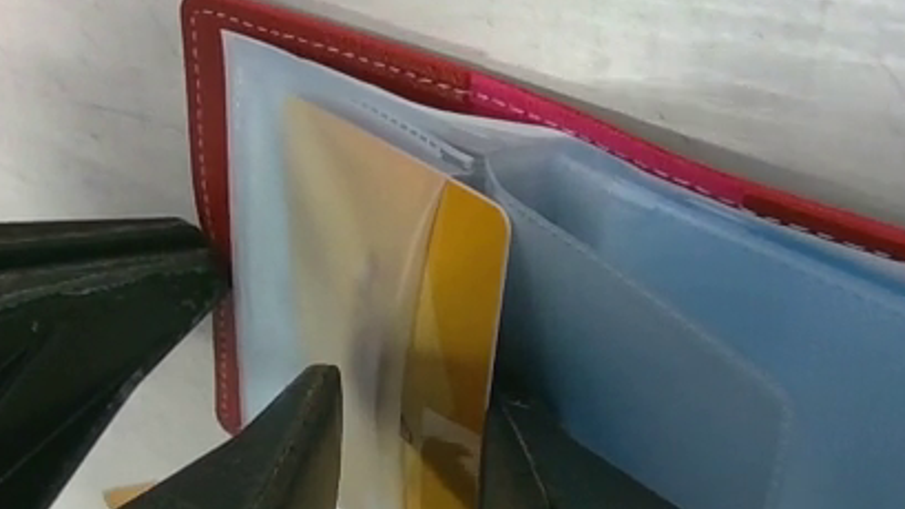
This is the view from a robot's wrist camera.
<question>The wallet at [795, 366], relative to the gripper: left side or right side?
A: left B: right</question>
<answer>B</answer>
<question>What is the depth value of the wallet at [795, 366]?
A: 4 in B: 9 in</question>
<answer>A</answer>
